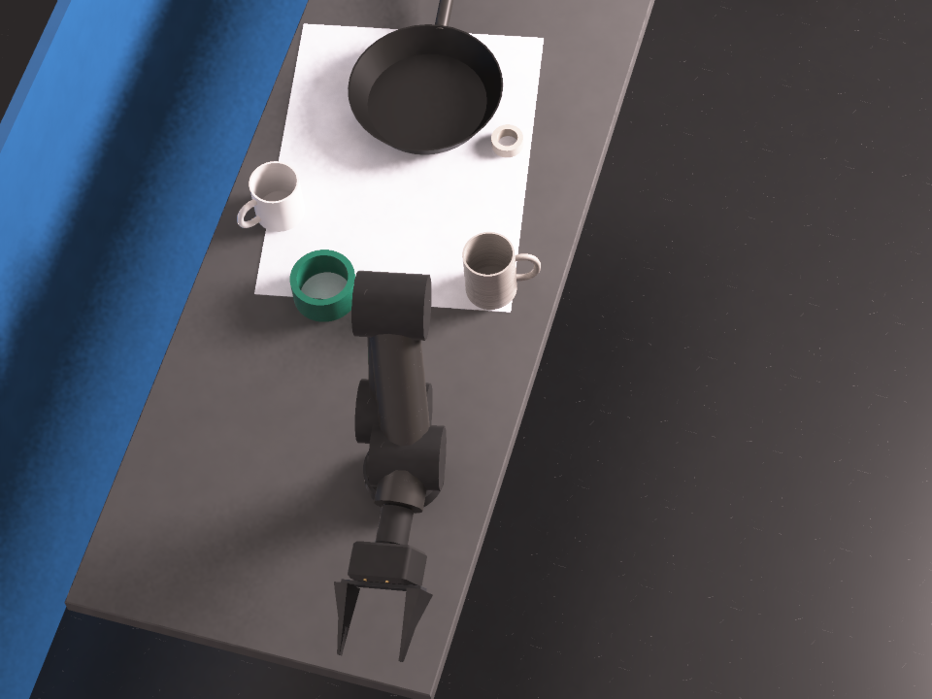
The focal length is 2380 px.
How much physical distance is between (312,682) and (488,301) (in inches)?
38.51

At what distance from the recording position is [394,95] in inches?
145.74

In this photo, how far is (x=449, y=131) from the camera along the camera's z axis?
3663mm

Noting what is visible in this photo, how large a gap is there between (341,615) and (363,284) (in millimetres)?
439

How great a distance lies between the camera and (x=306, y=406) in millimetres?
3441

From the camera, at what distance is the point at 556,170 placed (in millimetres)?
3622

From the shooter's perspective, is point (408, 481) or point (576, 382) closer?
point (408, 481)

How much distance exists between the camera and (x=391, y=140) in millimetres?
3660

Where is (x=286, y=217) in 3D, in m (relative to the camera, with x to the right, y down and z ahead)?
(-0.269, -0.197, 3.565)

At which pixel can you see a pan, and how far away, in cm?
[425, 86], 370.7 cm

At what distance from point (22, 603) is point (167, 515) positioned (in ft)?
2.490

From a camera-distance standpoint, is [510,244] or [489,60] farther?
[489,60]

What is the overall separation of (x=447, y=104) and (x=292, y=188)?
0.926ft

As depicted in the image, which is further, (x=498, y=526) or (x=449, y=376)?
(x=498, y=526)

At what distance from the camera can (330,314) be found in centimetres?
349.1

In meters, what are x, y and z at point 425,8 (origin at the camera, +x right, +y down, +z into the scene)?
(-0.064, -0.544, 3.790)

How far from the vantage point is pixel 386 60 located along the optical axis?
12.219ft

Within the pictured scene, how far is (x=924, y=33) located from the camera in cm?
477.3
